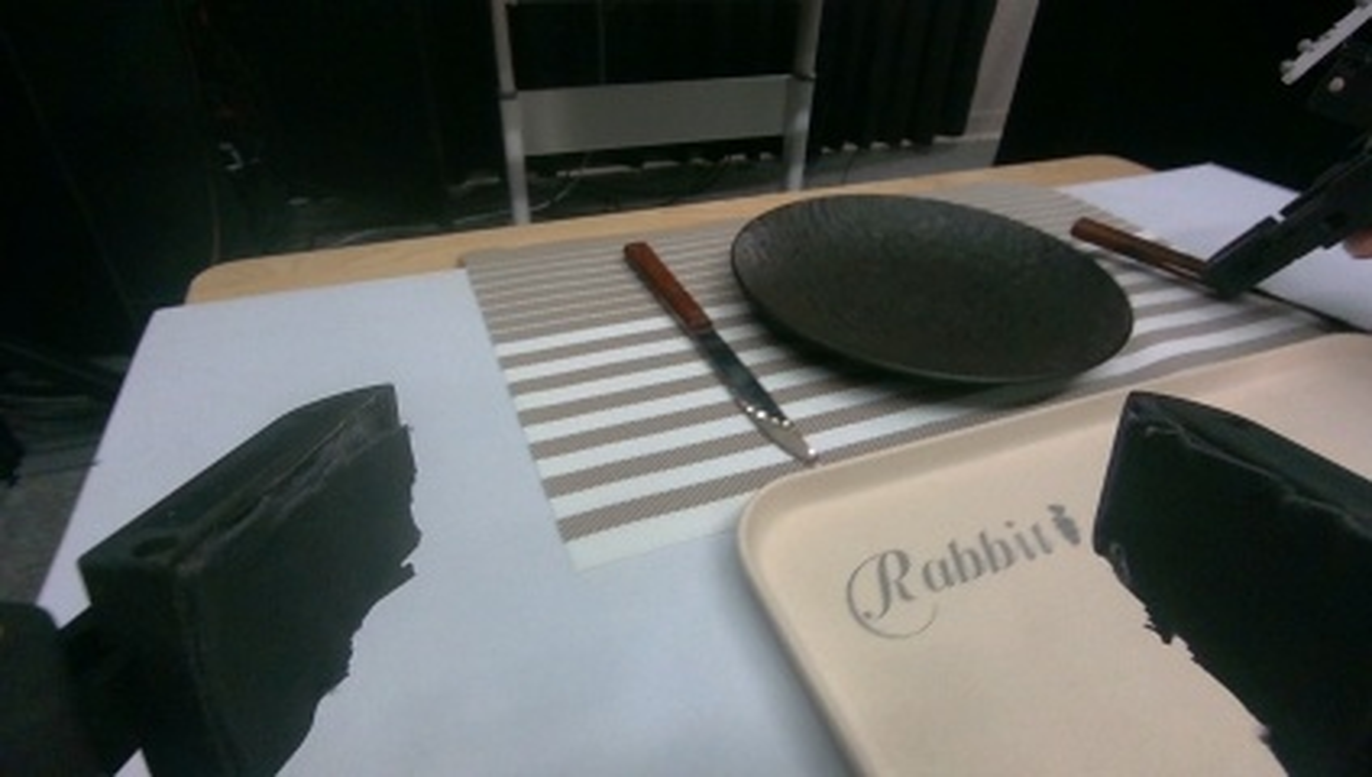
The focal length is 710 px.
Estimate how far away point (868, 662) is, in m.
0.213
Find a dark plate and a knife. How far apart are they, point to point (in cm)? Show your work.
Dark plate: at (927, 286), depth ≈ 39.7 cm
Knife: at (755, 399), depth ≈ 31.5 cm
Difference across the image ≈ 12.2 cm
Depth difference = 39.7 - 31.5 = 8.2 cm
Total distance = √(difference across the image² + depth difference²) = √(12.2² + 8.2²) = 14.7 cm
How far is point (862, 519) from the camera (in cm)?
25.9
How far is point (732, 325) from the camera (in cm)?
37.0
